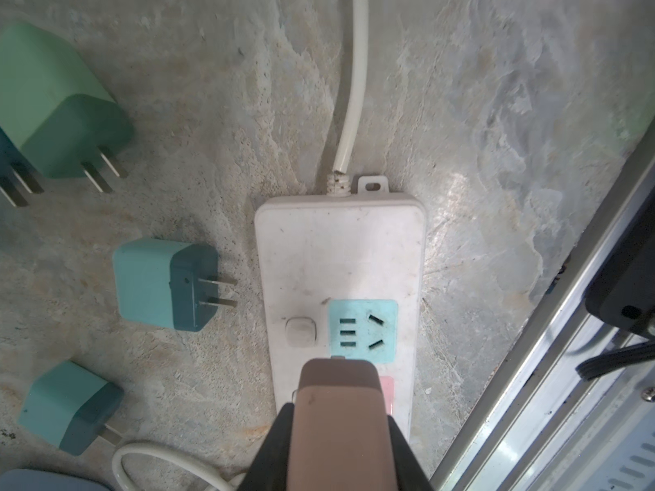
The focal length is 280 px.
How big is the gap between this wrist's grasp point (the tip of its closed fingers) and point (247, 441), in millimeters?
149

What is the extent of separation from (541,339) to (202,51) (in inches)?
9.35

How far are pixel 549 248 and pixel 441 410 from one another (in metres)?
0.119

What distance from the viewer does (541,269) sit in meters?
0.155

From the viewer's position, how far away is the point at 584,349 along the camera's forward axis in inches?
6.42

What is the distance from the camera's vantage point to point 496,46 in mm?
129

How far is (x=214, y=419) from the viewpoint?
0.197 m

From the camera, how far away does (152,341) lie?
18.2cm

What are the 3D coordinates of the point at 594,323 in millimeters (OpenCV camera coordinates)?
(158, 43, 158)

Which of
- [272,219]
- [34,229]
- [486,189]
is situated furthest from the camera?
[34,229]

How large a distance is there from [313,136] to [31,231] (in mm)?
176

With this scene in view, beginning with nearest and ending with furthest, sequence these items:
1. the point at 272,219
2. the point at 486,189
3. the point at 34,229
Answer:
the point at 272,219
the point at 486,189
the point at 34,229

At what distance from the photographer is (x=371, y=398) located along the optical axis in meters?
0.072

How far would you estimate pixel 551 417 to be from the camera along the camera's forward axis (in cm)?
17.7

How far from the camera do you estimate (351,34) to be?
131 mm

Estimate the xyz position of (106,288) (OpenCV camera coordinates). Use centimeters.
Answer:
(-13.9, 2.6, 17.4)

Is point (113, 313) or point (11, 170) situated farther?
point (113, 313)

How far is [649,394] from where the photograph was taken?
160 mm

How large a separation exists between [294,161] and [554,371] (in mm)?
200

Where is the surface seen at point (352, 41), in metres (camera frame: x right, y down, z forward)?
(0.011, -0.087, 0.131)

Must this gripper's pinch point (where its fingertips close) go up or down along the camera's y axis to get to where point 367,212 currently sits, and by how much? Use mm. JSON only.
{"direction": "up", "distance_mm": 69}

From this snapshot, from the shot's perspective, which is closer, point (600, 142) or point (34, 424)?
point (600, 142)

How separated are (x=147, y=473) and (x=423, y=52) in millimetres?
331

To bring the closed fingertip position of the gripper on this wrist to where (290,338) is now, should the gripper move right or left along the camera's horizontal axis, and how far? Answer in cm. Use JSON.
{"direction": "left", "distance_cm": 1.9}

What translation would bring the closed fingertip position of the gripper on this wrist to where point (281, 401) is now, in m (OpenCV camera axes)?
(-0.026, 0.027, 0.060)

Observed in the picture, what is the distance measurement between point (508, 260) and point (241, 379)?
0.599ft
